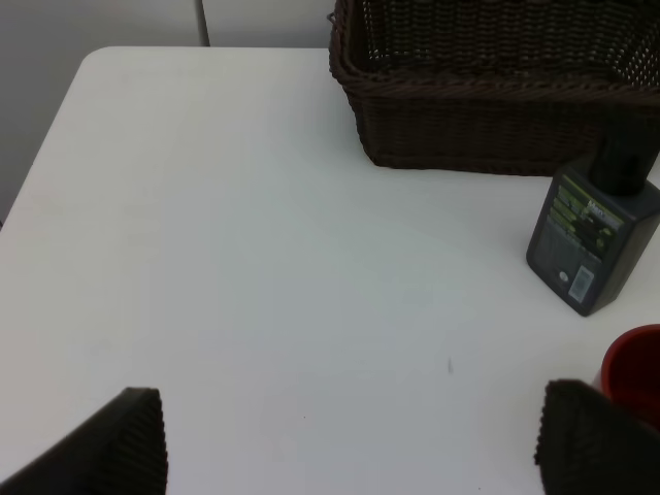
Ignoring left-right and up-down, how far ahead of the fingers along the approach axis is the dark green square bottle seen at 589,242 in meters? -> About 0.281 m
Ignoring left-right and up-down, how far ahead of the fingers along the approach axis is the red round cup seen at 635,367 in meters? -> About 0.211 m
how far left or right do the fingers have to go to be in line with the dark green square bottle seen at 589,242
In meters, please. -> 0.165 m to the right
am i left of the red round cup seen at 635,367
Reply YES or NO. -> YES
